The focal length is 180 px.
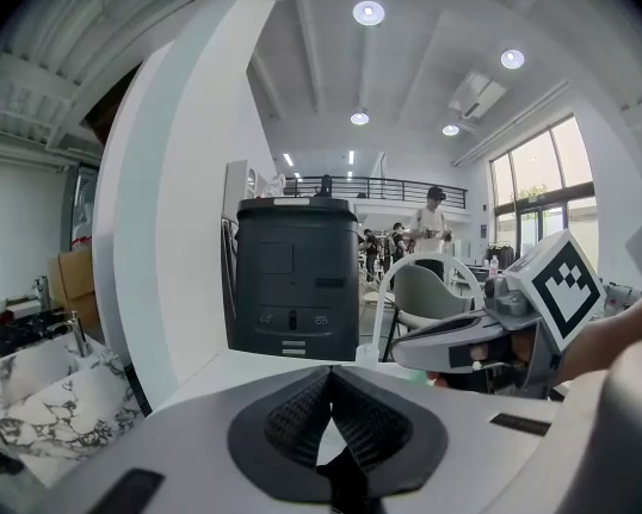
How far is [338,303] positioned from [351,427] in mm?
642

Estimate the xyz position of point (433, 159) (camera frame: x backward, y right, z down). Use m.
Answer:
(-5.572, 4.028, -3.667)

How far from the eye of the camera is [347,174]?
6368mm

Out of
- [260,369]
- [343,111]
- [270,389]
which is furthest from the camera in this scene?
[343,111]

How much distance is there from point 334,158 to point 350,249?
634.2 centimetres

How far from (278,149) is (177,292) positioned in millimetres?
7028

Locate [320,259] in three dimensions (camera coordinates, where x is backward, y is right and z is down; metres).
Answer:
(-0.699, -0.003, 0.009)

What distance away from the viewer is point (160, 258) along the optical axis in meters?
0.313

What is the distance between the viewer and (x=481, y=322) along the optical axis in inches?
4.61

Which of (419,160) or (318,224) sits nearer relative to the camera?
(318,224)

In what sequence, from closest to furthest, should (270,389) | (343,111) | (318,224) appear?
(270,389) < (318,224) < (343,111)

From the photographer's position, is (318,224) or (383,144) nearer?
(318,224)

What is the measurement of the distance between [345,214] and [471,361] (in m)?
0.656

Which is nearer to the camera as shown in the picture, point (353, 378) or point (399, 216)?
point (353, 378)

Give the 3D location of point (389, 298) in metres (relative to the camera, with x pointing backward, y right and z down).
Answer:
(-1.311, 0.532, 0.318)

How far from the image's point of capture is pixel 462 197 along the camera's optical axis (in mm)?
5645

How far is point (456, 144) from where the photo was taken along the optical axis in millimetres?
5004

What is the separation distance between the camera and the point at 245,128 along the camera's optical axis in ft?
7.074

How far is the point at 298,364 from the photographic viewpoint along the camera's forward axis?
1.507 feet

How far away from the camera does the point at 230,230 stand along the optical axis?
1.062m

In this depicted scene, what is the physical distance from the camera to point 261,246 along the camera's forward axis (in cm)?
70.2

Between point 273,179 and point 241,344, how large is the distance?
725 mm

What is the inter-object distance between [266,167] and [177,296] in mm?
3133
